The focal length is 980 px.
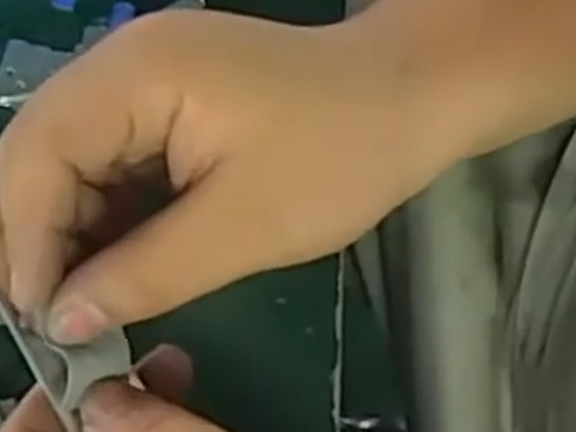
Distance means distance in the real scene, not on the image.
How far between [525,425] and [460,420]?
0.154 feet

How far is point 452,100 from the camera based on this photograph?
0.280 metres

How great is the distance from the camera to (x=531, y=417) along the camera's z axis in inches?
15.70

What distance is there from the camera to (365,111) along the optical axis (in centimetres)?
26.2

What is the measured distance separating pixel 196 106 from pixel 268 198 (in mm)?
30

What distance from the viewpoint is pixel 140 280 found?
0.244 metres

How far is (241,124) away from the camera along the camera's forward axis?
9.64 inches

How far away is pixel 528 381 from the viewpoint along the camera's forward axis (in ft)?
1.338

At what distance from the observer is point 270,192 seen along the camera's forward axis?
0.827 feet

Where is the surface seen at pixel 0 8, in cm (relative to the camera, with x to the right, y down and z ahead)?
(-10.1, -7.3, 34.5)

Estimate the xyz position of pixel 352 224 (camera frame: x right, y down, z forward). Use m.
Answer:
(0.018, 0.002, 0.269)

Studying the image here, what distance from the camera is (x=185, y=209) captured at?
24.5 centimetres

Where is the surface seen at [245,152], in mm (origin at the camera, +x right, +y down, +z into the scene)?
(-11, -16, 246)

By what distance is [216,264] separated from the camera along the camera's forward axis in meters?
0.250
